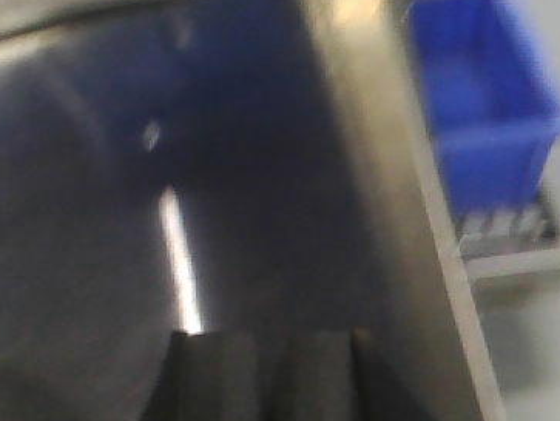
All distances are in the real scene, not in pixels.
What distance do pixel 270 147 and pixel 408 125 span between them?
7.1cm

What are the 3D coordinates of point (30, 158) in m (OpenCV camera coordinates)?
(-0.145, -0.030, 0.438)

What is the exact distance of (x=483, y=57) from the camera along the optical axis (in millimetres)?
1115

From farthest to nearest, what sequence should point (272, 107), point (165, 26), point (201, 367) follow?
point (165, 26) > point (272, 107) > point (201, 367)

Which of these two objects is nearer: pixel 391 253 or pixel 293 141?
pixel 391 253

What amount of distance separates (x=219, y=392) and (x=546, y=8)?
1.419 metres

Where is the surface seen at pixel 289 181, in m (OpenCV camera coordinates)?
(0.004, -0.015, 0.375)

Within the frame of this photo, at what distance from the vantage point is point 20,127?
457mm

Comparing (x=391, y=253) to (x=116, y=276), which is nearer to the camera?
(x=391, y=253)

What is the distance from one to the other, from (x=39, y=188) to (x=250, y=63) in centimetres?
13.8

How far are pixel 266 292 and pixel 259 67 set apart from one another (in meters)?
0.148

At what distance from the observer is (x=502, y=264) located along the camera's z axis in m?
1.016

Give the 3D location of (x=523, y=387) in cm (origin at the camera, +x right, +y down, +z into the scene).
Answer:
(32.3, 23.5, 102.9)

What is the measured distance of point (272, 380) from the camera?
0.104 meters

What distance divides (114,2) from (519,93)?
25.31 inches

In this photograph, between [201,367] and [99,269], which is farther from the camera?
[99,269]

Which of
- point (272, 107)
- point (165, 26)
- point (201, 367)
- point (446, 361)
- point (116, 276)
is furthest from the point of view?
point (165, 26)

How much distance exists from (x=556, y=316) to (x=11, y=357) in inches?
33.64

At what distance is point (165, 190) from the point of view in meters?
0.395

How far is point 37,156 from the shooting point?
437 millimetres

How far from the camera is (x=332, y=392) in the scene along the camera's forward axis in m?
0.101

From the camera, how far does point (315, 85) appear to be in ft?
1.342

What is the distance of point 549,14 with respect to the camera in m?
1.359
